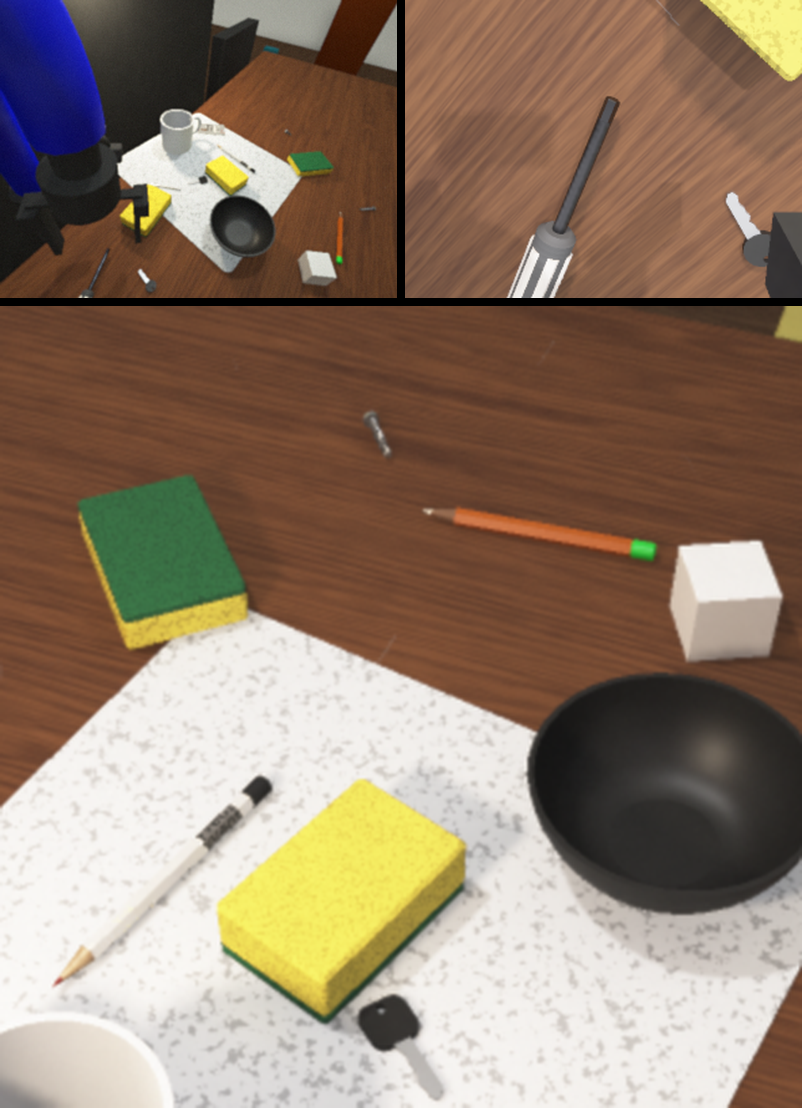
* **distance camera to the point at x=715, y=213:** 20.9 centimetres
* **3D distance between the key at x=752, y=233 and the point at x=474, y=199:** 13.8 centimetres
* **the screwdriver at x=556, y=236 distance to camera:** 20.9 centimetres
